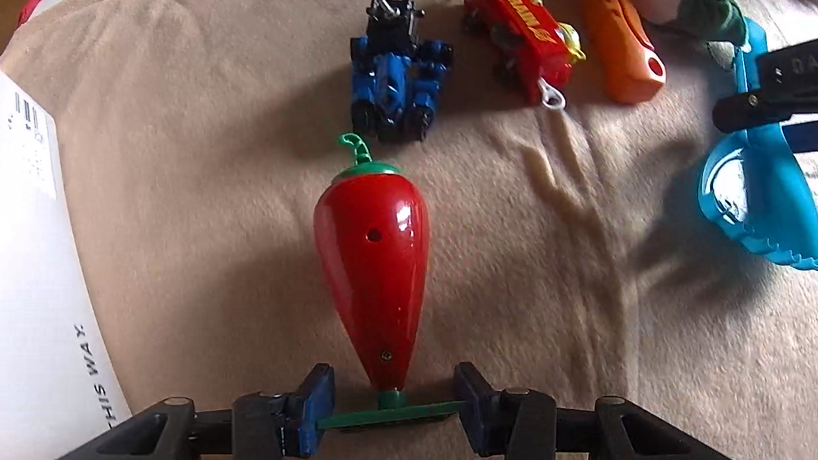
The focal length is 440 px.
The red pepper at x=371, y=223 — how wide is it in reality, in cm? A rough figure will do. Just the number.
3
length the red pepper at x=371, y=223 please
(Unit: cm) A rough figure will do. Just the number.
8
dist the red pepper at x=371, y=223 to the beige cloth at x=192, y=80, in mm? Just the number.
173
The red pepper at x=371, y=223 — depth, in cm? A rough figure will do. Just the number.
13
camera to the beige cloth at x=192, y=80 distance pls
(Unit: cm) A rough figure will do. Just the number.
22
